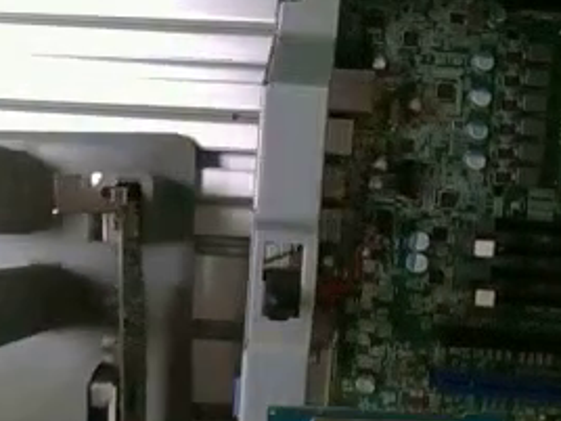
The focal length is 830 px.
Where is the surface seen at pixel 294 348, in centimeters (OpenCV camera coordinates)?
(0.4, 3.6, 21.0)

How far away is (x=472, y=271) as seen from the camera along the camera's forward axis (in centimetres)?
35.5

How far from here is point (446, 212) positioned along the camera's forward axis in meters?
0.36

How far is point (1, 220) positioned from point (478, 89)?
8.36 inches

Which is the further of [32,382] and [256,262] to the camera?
[32,382]

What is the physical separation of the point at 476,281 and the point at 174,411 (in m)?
0.15

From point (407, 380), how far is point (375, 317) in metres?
0.03

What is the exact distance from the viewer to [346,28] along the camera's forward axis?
365 millimetres

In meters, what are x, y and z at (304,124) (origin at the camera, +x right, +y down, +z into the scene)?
(0.006, -0.021, 0.211)

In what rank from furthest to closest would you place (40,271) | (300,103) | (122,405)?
(40,271) > (122,405) > (300,103)

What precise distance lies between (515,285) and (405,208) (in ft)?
0.19

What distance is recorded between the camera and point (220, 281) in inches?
15.03

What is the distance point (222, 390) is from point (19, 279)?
0.10 m

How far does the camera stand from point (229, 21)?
387mm

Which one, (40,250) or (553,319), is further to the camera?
(40,250)

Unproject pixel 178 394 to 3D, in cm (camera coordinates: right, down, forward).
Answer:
(-4.7, 8.6, 38.1)

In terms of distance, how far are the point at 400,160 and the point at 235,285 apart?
9.5cm

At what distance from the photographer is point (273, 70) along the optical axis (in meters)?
0.22

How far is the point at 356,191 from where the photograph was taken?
0.36 meters

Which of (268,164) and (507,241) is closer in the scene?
(268,164)

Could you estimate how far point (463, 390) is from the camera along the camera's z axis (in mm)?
355

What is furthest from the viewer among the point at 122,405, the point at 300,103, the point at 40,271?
the point at 40,271

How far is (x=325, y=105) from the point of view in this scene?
0.21 metres
